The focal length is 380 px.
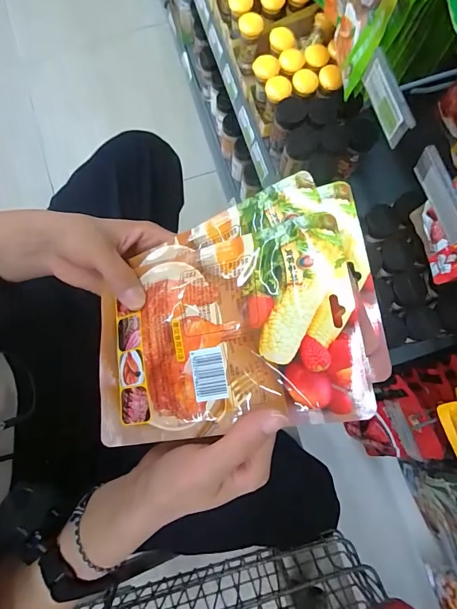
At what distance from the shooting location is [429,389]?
687 millimetres

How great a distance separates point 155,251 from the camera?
0.286 metres

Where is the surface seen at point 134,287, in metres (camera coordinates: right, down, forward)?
(-0.066, -0.012, 0.264)

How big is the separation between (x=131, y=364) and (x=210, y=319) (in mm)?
66

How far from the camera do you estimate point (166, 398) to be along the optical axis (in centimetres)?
24.9

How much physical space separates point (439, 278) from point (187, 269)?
44.3 cm

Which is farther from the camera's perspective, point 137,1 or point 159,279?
point 137,1

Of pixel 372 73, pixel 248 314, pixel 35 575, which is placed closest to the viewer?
pixel 248 314

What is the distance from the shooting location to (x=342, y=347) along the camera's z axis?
0.216 m

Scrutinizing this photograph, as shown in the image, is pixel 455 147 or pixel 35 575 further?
pixel 455 147

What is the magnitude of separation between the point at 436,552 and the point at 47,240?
0.967 m

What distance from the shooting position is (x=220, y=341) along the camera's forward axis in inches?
9.54

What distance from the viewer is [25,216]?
12.26 inches

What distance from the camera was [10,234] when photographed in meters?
0.314

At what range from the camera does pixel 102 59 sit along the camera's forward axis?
1.498 meters

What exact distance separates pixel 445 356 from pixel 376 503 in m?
0.463

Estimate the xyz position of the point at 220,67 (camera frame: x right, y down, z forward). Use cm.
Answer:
(-1.8, -53.2, 85.0)

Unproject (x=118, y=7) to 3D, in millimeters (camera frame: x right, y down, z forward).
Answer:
(-391, -1055, 1345)

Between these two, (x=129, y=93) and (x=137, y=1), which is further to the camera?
(x=129, y=93)

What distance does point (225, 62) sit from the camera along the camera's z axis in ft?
2.711

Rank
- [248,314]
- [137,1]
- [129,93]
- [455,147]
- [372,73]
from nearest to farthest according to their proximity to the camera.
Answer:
[248,314]
[372,73]
[455,147]
[137,1]
[129,93]

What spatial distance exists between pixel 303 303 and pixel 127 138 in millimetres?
546

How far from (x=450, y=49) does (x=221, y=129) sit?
547mm
